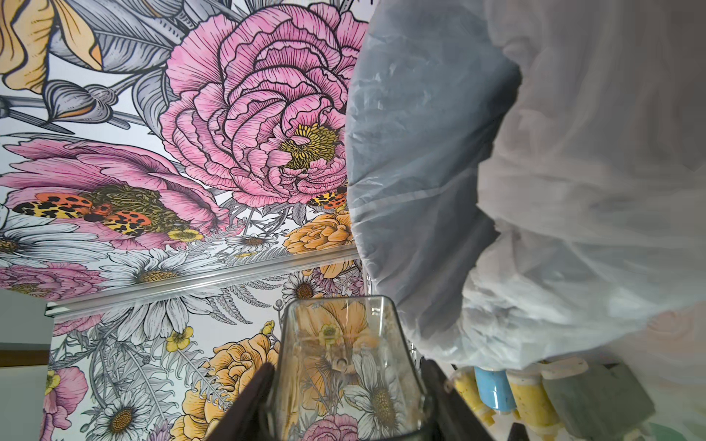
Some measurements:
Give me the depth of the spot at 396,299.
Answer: about 0.238 meters
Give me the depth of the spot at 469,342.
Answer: about 0.142 meters
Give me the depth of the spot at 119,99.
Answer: about 0.256 meters
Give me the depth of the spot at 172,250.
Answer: about 0.561 meters
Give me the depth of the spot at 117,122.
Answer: about 0.278 meters
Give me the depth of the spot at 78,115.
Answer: about 0.260 meters
